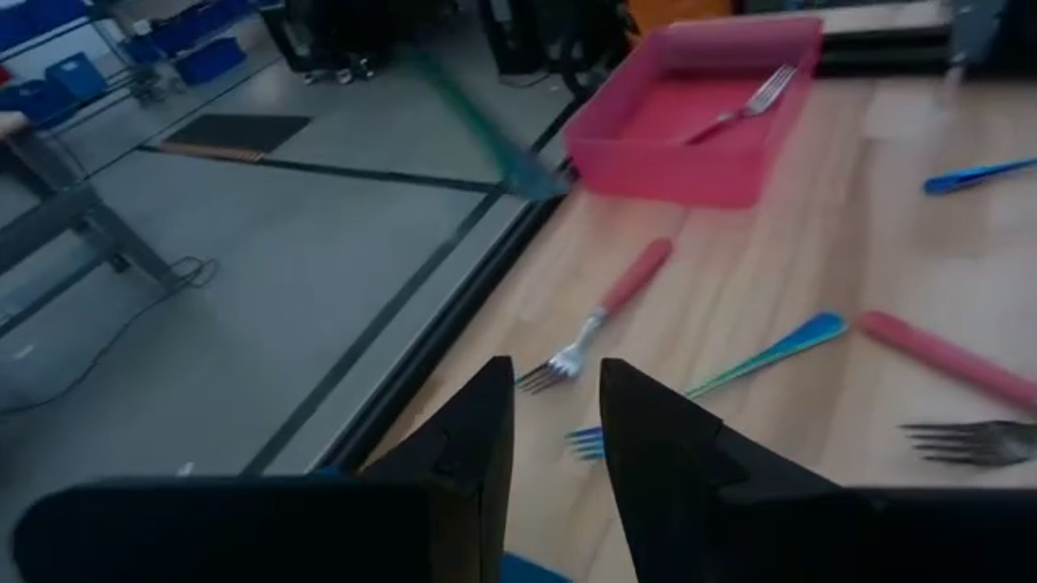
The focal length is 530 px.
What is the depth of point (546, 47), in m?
2.79
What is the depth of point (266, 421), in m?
1.61
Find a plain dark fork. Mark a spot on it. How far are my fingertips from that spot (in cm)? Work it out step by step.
Where the fingertips would meet: pixel (570, 388), depth ≈ 11.0 cm
Plain dark fork: pixel (992, 444), depth ≈ 27.6 cm
Forward = object depth − fingertip depth = 27.6 − 11.0 = 16.6 cm
Right of the fingertips ≈ 24.0 cm
Down from the fingertips ≈ 6.0 cm
Straight-line distance = √(forward² + right² + down²) = √(16.6² + 24.0² + 6.0²) = 29.8 cm
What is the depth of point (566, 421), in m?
0.36
